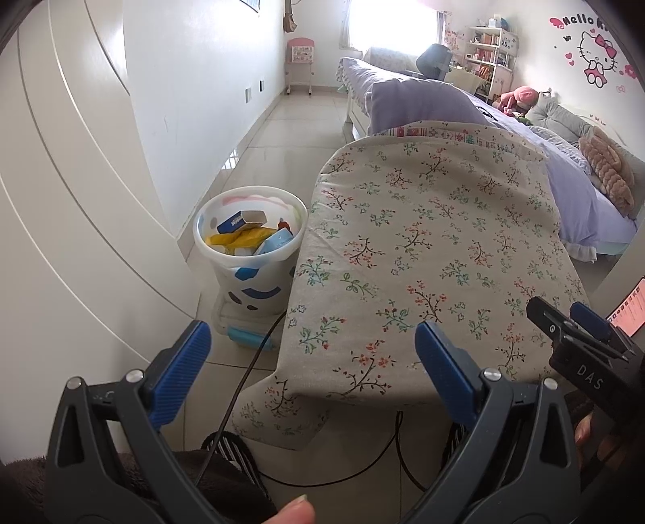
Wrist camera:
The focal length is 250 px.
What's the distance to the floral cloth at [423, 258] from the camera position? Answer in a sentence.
From the look of it, the floral cloth at [423, 258] is 32.0 centimetres from the camera.
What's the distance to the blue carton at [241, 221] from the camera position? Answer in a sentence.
From the look of it, the blue carton at [241, 221] is 38.7 centimetres from the camera.
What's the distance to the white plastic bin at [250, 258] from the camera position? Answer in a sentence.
From the look of it, the white plastic bin at [250, 258] is 32.3 centimetres from the camera.
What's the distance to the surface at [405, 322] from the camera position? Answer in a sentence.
From the look of it, the surface at [405, 322] is 25.3 centimetres from the camera.
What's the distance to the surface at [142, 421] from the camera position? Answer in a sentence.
From the look of it, the surface at [142, 421] is 4.3 centimetres from the camera.
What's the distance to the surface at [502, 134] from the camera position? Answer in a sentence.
From the look of it, the surface at [502, 134] is 37.6 centimetres from the camera.
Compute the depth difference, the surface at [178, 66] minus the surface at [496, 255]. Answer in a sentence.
The depth of the surface at [178, 66] exceeds that of the surface at [496, 255] by 15.5 centimetres.
